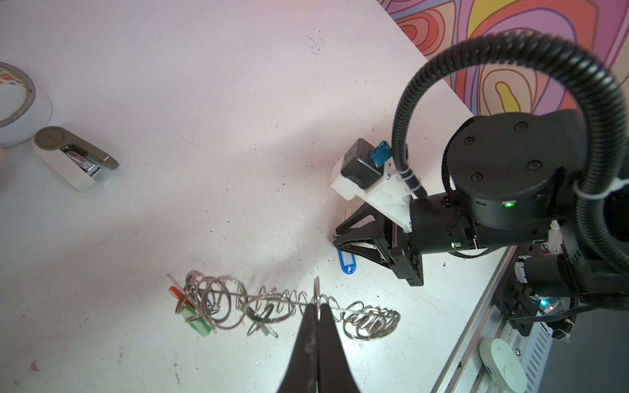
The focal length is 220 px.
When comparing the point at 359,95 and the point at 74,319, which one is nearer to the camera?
the point at 74,319

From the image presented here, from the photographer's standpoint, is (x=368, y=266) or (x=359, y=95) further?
(x=359, y=95)

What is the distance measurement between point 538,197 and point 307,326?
15.5cm

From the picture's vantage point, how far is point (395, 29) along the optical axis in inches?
23.08

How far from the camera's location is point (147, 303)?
0.727ft

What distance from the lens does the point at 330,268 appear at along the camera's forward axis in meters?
0.296

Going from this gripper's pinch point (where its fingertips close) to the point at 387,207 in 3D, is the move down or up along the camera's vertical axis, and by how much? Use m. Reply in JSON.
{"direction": "up", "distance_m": 0.038}

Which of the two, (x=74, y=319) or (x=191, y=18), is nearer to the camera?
(x=74, y=319)

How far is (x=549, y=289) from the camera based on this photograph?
35.5cm

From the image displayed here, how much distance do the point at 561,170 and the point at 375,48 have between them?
503 mm

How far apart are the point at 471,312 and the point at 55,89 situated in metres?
0.634

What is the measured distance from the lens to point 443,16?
579mm

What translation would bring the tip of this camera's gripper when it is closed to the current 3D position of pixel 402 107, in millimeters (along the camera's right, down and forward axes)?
(46, -93, 21)

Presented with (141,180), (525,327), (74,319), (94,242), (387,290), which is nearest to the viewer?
(74,319)

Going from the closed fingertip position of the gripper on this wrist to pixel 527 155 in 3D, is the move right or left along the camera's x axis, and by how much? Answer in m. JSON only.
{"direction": "right", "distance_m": 0.125}

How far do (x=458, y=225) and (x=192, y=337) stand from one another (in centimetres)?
28.0

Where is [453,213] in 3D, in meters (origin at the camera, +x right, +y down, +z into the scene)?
(0.127, 0.017, 0.205)

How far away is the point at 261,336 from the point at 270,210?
0.138 m

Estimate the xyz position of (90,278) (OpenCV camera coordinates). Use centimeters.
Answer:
(-22.1, 7.8, 21.5)

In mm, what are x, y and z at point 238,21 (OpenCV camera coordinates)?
(-146, -297, 408)

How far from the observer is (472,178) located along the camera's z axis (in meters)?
0.142

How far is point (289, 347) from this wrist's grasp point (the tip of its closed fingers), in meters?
0.193

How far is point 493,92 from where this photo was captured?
1.871 ft

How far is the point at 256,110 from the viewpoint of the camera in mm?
348

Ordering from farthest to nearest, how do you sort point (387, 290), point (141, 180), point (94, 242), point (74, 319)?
point (387, 290)
point (141, 180)
point (94, 242)
point (74, 319)

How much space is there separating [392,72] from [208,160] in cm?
44.5

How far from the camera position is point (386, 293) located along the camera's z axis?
309 mm
